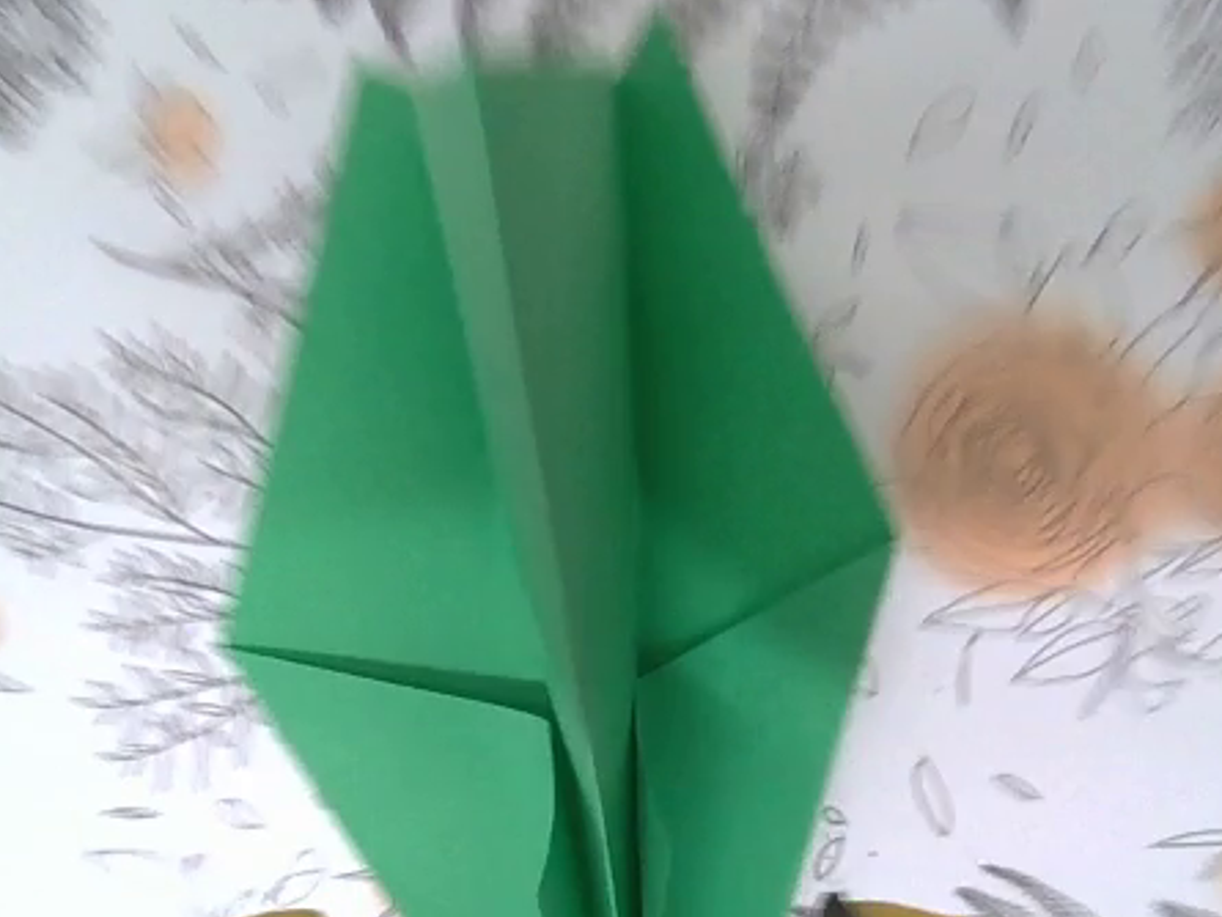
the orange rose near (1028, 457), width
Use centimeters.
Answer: 4.2 cm
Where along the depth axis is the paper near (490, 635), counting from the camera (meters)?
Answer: 0.169 m
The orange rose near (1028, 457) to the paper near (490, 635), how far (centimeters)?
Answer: 9.3 cm
